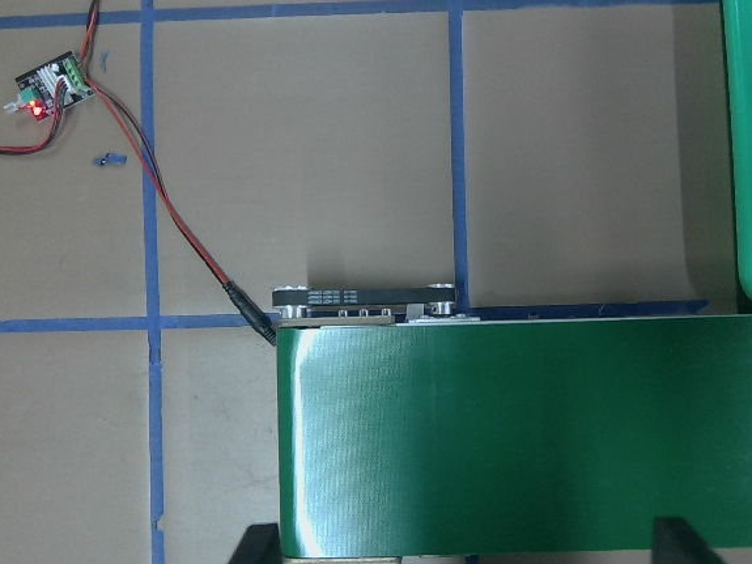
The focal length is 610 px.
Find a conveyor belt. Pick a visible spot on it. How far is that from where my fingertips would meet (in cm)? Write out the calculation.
Where the fingertips would meet: at (461, 534), depth ≈ 16.0 cm
Conveyor belt: at (540, 432), depth ≈ 39.2 cm
Ahead = object depth - fingertip depth = 39.2 - 16.0 = 23.2 cm
Right of the fingertips ≈ 6.9 cm
Down from the fingertips ≈ 1.7 cm
Total distance = √(ahead² + right² + down²) = √(23.2² + 6.9² + 1.7²) = 24.3 cm
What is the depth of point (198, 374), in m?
0.468
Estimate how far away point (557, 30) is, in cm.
46.8
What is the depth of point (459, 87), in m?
0.469
